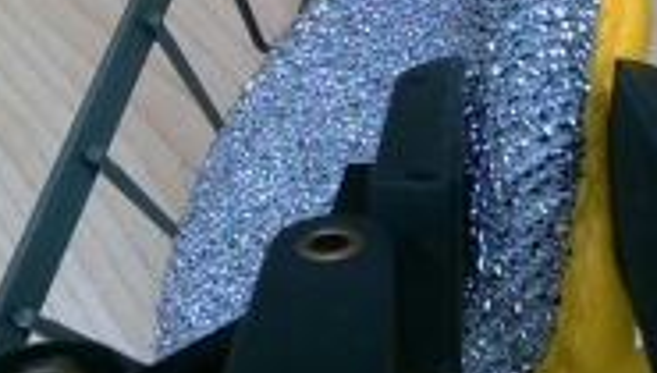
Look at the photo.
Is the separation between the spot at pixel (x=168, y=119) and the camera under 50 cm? Yes
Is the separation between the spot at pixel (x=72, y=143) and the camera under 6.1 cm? No
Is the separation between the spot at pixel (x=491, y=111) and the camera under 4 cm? No
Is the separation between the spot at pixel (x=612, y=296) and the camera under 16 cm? Yes
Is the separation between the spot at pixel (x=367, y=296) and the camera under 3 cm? No
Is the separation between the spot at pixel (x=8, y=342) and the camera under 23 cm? Yes
